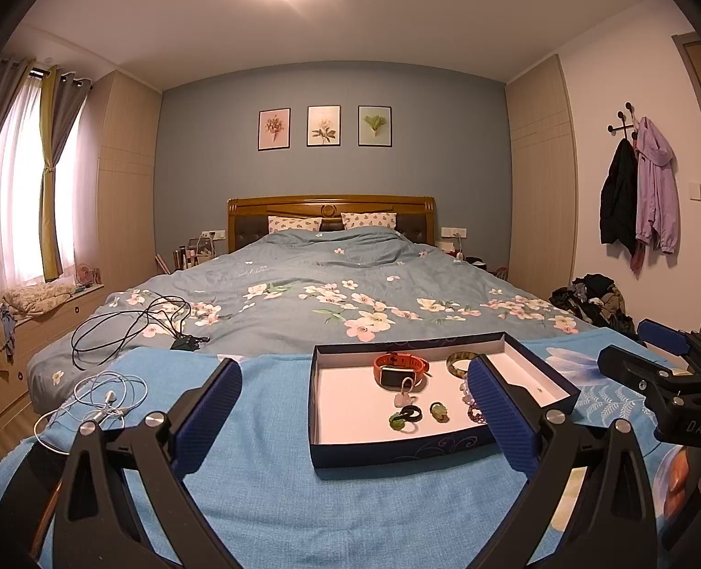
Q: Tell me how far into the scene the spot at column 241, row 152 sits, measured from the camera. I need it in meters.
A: about 2.218 m
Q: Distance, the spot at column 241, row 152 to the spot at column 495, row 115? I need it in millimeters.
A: about 2502 mm
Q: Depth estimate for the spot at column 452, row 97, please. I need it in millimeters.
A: about 2118 mm
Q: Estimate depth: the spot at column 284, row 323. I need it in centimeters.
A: about 63.2 cm
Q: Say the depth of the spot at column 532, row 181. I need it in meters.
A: about 1.999 m
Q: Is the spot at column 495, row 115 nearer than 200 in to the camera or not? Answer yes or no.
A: yes
